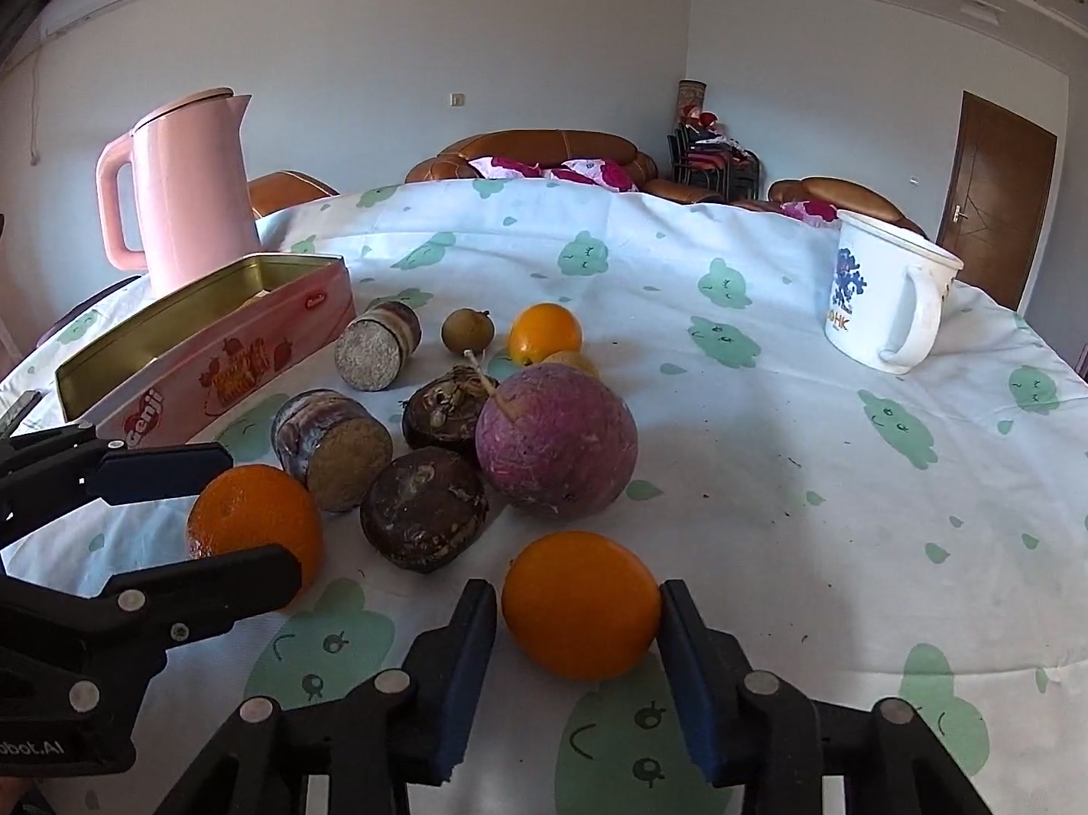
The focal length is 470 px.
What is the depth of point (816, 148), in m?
2.868
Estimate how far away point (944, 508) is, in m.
0.168
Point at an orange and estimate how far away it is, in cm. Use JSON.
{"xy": [581, 601], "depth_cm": 10.1}
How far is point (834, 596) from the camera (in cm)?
13.6
